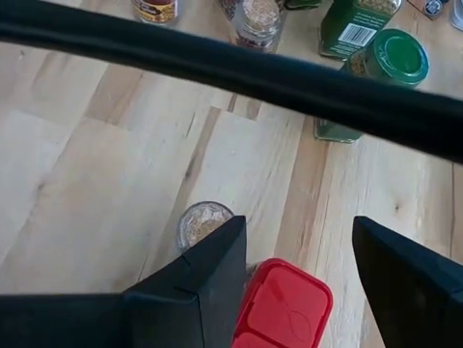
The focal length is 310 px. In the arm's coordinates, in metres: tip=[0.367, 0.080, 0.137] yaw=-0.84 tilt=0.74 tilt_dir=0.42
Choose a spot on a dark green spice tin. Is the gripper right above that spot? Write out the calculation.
Dark green spice tin: at (392, 62)
Spot straight below the gripper: (233, 260)
Gap right in the picture ≈ 0.082 m
Gap up in the picture ≈ 0.121 m
Picture right, in the arm's axes = (cos(yaw), sin(yaw)) = (cos(-0.84), sin(-0.84)) = (0.667, -0.745)
Picture up, in the arm's axes = (-sin(yaw), cos(yaw)) = (0.745, 0.667)
Move = gap right × picture right + gap up × picture up = 0.082 × (0.667, -0.745) + 0.121 × (0.745, 0.667) = (0.145, 0.020) m
New position = tip + move = (0.367, 0.080) + (0.145, 0.020) = (0.512, 0.100) m
Length of the move = √(0.145² + 0.020²) = 0.146 m
Lined up (within 0.02 m)? 0.146 ≥ 0.02, so no
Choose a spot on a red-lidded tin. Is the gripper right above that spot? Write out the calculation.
Red-lidded tin: at (286, 304)
Spot straight below the gripper: (233, 260)
Gap right in the picture ≈ 0.016 m
Gap up in the picture ≈ -0.028 m
Picture right, in the arm's axes = (cos(yaw), sin(yaw)) = (cos(-0.84), sin(-0.84)) = (0.667, -0.745)
Picture up, in the arm's axes = (-sin(yaw), cos(yaw)) = (0.745, 0.667)
Move = gap right × picture right + gap up × picture up = 0.016 × (0.667, -0.745) + (-0.028) × (0.745, 0.667) = (-0.010, -0.031) m
New position = tip + move = (0.367, 0.080) + (-0.010, -0.031) = (0.357, 0.049) m
Length of the move = √((-0.010)² + (-0.031)²) = 0.033 m
Lined up (within 0.02 m)? 0.033 ≥ 0.02, so no
